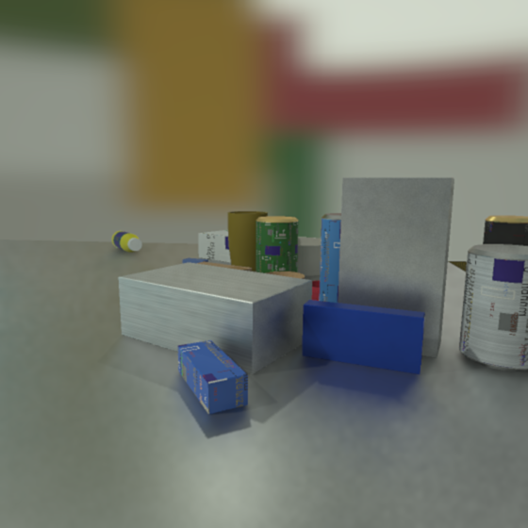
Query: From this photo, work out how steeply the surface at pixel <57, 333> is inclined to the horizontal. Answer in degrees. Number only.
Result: 0
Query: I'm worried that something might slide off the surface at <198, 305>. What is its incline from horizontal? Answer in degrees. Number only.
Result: 90
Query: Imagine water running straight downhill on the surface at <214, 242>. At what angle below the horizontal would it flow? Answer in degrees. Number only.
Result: 90
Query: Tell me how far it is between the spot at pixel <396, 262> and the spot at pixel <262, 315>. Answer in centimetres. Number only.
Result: 14.7
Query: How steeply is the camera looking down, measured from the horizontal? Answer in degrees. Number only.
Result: 11
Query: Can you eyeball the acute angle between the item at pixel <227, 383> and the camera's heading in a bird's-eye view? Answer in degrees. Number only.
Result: 26
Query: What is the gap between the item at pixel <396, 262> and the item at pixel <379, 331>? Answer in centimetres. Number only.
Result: 2.8
